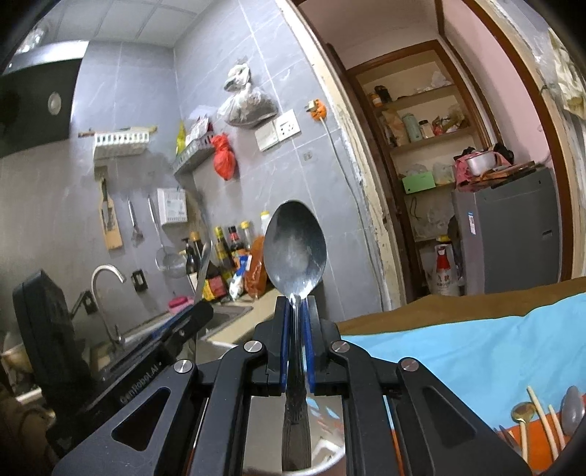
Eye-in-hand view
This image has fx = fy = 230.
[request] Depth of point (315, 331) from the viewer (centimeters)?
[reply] 8.9 centimeters.
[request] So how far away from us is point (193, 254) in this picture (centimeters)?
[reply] 82.6 centimeters.
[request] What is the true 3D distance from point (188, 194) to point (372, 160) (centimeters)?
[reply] 78.8 centimeters.
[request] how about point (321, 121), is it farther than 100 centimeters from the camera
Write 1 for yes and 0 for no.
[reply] 0
